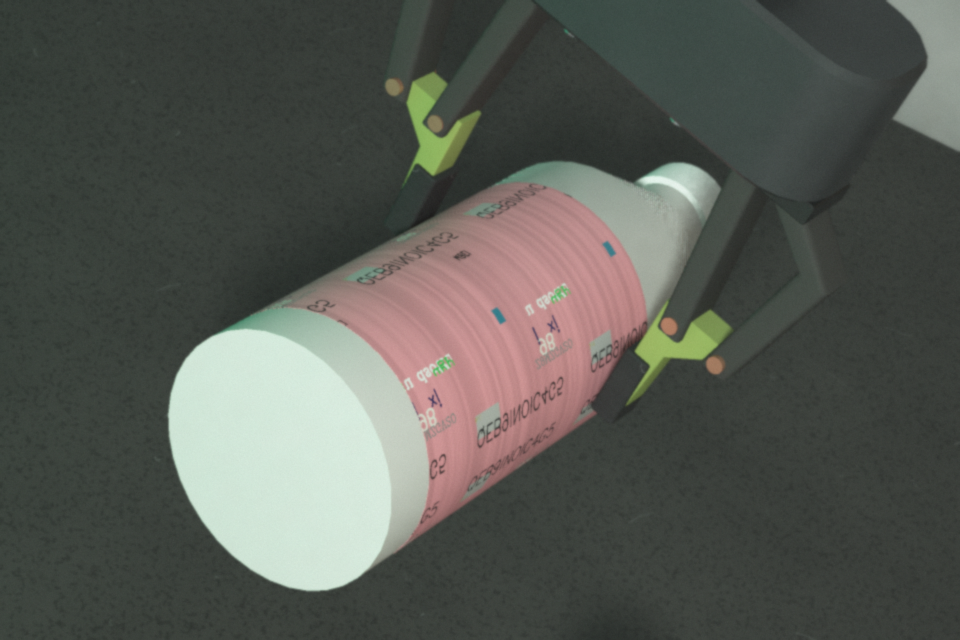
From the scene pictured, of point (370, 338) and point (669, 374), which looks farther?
point (669, 374)

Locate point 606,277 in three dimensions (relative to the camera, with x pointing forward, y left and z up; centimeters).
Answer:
(69.3, -3.2, 1.1)

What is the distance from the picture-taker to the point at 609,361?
694mm

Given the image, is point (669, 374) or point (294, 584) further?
point (669, 374)

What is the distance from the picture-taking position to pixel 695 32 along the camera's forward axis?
0.620 m

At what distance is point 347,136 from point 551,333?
301 mm

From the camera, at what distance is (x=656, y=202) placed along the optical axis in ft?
2.415

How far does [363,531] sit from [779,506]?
0.296 meters

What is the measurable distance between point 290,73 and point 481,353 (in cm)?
34.3

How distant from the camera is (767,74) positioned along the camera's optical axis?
0.613 m

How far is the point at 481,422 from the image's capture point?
2.125 feet

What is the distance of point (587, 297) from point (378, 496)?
9.3cm

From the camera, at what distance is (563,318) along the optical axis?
0.676 meters

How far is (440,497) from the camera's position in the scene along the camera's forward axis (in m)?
0.642

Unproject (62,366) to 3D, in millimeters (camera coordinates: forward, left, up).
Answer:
(830, 128, -14)

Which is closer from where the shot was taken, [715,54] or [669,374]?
[715,54]

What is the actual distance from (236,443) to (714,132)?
135 mm

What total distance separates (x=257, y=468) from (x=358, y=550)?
0.032 m

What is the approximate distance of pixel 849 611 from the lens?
873mm

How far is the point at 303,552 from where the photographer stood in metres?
0.643

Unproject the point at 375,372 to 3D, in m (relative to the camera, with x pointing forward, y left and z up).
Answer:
(0.624, 0.024, -0.012)
